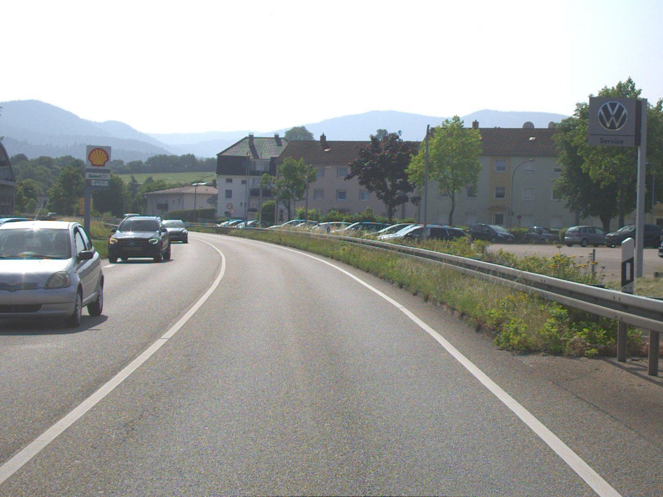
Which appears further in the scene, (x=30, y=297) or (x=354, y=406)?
(x=30, y=297)

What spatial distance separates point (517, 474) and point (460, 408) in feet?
9.99

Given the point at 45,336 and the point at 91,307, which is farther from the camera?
the point at 91,307

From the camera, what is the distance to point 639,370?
15222mm

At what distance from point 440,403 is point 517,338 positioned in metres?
4.76

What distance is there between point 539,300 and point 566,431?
326 inches

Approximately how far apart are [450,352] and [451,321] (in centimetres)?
509

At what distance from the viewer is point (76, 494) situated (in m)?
7.97

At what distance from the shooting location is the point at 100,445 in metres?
9.73

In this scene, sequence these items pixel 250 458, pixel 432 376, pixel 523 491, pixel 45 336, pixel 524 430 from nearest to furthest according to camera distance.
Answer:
1. pixel 523 491
2. pixel 250 458
3. pixel 524 430
4. pixel 432 376
5. pixel 45 336

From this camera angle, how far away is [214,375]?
14286mm

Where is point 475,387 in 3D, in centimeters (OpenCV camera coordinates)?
(135, 129, 1323)

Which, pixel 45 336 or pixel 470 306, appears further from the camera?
pixel 470 306

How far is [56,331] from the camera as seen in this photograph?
19.6m

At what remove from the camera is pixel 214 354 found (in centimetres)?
1638

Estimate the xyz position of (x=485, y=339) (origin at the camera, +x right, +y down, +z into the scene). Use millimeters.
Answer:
(1999, 1181, 18428)

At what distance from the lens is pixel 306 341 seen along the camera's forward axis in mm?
18063

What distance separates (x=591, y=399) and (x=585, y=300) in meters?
4.41

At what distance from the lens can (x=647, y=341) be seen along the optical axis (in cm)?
1658

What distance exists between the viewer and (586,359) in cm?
1598

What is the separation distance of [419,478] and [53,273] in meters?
13.0

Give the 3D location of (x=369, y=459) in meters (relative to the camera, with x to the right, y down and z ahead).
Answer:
(0.25, 1.37, 9.28)

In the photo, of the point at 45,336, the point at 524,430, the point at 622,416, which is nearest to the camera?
the point at 524,430
